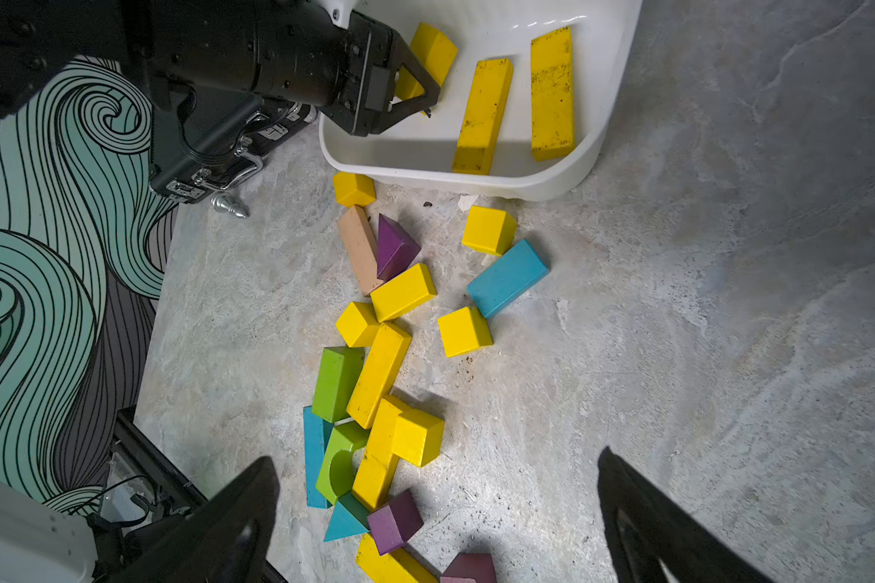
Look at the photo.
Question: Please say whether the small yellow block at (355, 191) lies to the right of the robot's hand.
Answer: No

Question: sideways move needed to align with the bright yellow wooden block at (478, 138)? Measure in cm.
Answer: For the bright yellow wooden block at (478, 138): 3.9cm to the right.

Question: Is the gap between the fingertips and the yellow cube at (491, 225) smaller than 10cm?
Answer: No

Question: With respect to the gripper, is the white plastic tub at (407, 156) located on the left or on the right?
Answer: Left, as far as I can tell.

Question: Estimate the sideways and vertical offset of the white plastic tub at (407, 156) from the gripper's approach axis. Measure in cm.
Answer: Aligning the claw with the white plastic tub at (407, 156) in the tool frame takes 2.5cm to the left and 5.1cm up.

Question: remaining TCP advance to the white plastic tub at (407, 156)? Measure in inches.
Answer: The white plastic tub at (407, 156): 11.4in.

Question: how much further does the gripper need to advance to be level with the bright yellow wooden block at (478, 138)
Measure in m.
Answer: Around 0.243m forward.

